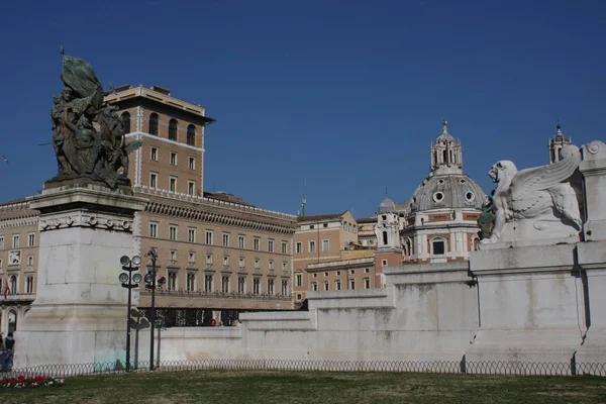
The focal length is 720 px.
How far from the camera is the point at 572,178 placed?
18.2 meters

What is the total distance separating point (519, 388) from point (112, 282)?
11.3 metres

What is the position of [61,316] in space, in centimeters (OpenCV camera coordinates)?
(-623, 295, 1864)

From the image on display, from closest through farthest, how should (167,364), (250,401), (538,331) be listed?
(250,401), (538,331), (167,364)

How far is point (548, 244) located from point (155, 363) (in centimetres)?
1159

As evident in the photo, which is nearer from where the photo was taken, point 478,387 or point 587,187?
point 478,387

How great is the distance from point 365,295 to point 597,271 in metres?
6.16

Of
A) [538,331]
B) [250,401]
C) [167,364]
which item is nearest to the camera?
[250,401]

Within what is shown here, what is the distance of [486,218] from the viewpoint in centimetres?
1933

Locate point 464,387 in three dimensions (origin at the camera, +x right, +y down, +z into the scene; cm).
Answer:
(308, 354, 1381)

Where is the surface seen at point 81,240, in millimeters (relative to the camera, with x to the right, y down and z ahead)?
(-5819, 1021, 18984)

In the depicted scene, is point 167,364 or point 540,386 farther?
point 167,364

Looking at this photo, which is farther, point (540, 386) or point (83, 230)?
point (83, 230)

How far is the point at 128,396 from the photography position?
44.9 ft

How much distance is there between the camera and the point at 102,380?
16.6 meters

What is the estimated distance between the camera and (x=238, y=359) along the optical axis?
867 inches

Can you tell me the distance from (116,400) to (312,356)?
339 inches

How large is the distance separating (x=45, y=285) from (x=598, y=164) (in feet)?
47.8

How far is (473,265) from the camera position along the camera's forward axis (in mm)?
18562

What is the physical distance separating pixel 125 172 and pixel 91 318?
15.0 feet

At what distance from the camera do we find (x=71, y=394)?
14023 mm

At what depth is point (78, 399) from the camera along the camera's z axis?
13.3 metres

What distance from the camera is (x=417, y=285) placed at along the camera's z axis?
63.9 ft
